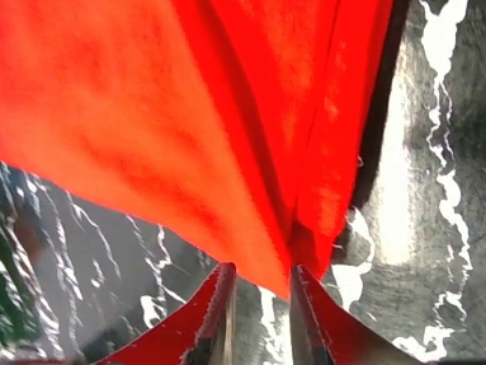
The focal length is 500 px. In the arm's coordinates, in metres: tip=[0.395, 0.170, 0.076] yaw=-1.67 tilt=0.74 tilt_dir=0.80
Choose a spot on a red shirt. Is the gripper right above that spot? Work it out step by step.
Red shirt: at (173, 52)
Spot straight below the gripper: (345, 211)
Offset right in the picture ≈ -0.058 m
Offset up in the picture ≈ 0.057 m
Picture right, in the arm's axes = (cos(yaw), sin(yaw)) = (cos(-1.67), sin(-1.67)) = (-0.099, -0.995)
Picture up, in the arm's axes = (-sin(yaw), cos(yaw)) = (0.995, -0.099)
Move = offset right · picture right + offset up · picture up = -0.058 · (-0.099, -0.995) + 0.057 · (0.995, -0.099) = (0.062, 0.052) m
Goal = tip + move = (0.395, 0.170) + (0.062, 0.052) = (0.457, 0.222) m
Length of the move = √(0.062² + 0.052²) = 0.081 m
Lined up (within 0.02 m)? 0.081 ≥ 0.02, so no
